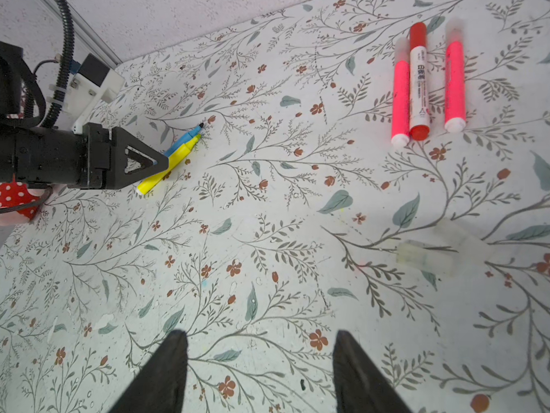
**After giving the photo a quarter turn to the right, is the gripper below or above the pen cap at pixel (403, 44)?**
Above.

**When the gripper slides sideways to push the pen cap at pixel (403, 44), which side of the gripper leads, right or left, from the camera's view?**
Right.

